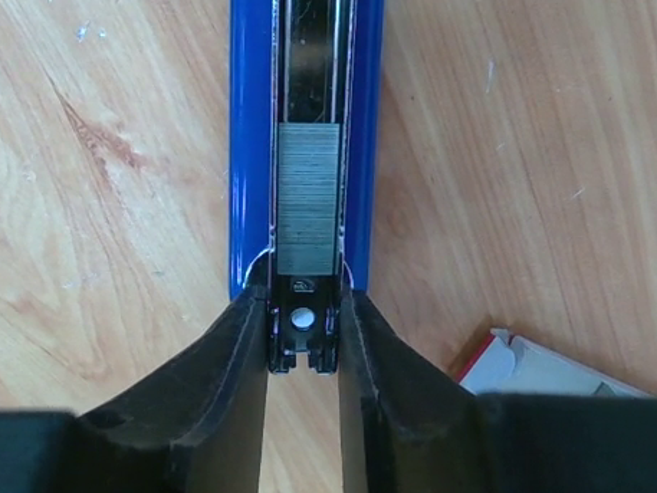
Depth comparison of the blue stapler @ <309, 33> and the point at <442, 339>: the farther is the point at <442, 339>.
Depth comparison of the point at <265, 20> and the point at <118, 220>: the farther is the point at <118, 220>.
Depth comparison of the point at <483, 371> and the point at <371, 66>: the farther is the point at <483, 371>.
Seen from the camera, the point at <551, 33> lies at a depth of 15 centimeters.
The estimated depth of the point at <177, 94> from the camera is 15 centimeters.
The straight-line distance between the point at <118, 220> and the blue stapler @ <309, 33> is 8 centimeters.
